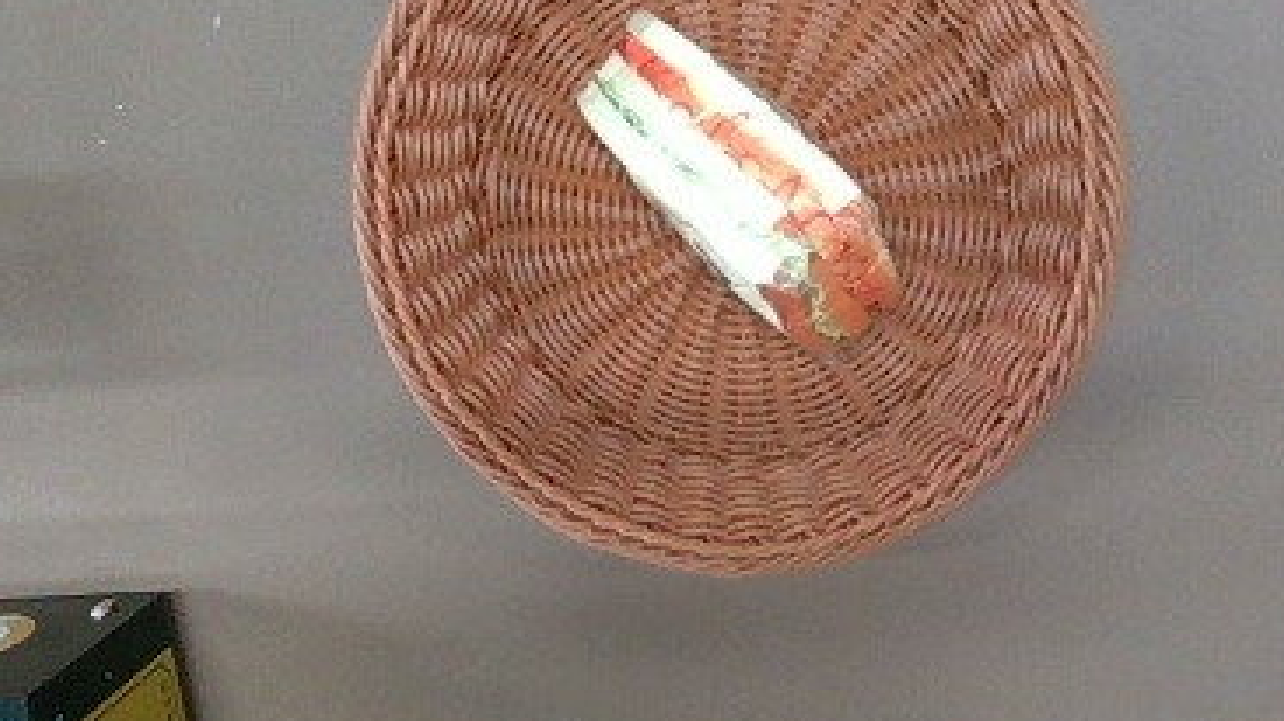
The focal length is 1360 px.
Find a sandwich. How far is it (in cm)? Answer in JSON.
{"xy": [736, 176], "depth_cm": 46.4}
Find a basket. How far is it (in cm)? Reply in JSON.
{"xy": [474, 320], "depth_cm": 55.9}
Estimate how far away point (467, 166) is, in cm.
55.6
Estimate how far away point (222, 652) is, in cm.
63.0
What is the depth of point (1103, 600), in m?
0.609
